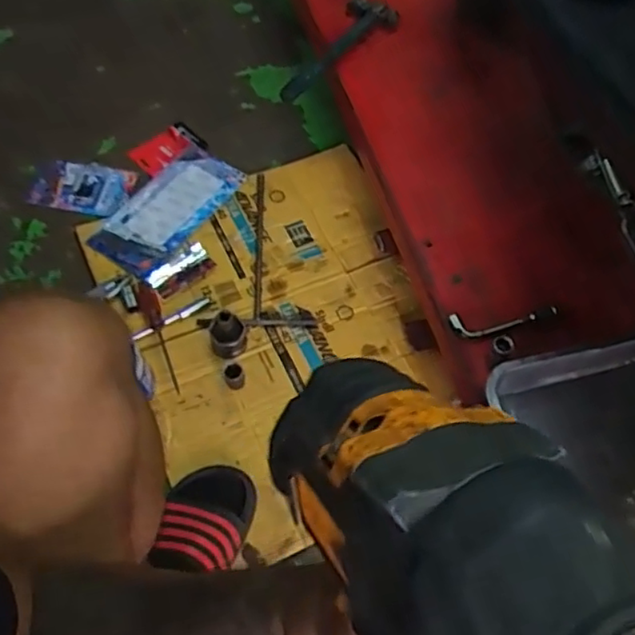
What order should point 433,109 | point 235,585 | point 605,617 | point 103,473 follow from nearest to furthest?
1. point 605,617
2. point 235,585
3. point 103,473
4. point 433,109

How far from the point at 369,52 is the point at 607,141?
1.655 ft

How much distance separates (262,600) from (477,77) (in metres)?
0.855

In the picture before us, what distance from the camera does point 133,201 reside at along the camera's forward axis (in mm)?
1050

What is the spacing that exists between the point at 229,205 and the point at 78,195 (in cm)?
25.4

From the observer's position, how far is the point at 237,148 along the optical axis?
4.076 ft

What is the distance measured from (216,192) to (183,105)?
0.875 ft

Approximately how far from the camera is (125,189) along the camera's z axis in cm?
109.1

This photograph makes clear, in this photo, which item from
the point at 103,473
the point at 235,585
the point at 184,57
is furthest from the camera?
the point at 184,57

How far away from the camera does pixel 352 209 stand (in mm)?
1079

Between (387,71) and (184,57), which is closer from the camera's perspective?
(387,71)

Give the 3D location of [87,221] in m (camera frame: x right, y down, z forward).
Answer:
(-0.381, -0.160, 1.048)

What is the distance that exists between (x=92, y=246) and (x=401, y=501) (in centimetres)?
94.3

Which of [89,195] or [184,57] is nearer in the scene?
[89,195]

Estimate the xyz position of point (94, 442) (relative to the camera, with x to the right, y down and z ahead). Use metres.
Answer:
(-0.155, 0.087, 0.440)

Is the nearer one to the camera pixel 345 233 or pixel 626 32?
pixel 626 32

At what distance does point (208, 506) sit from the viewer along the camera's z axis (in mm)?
779

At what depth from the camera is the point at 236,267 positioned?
1.009m

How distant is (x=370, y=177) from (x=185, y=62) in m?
0.542

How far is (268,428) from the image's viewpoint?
0.872 meters

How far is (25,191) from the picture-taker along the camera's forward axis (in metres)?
1.083

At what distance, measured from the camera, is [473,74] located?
3.134ft

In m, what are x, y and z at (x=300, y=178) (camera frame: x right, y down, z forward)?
(-0.030, -0.243, 1.110)
